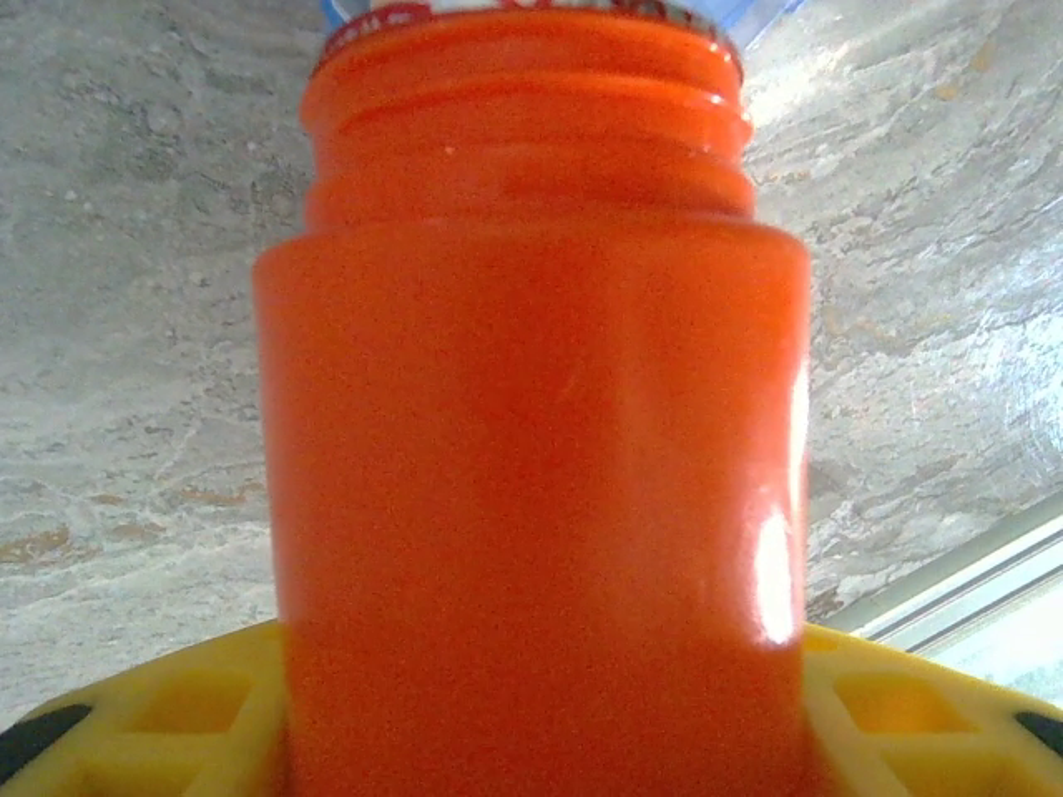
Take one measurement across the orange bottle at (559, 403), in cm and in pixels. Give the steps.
Actual size ≈ 5.1 cm
Edge pixels: (264, 403), (806, 403)
Apparent size = 806 - 264 = 542 px
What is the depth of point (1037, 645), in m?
0.306
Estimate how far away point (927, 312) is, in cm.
15.5
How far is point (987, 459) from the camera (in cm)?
20.0
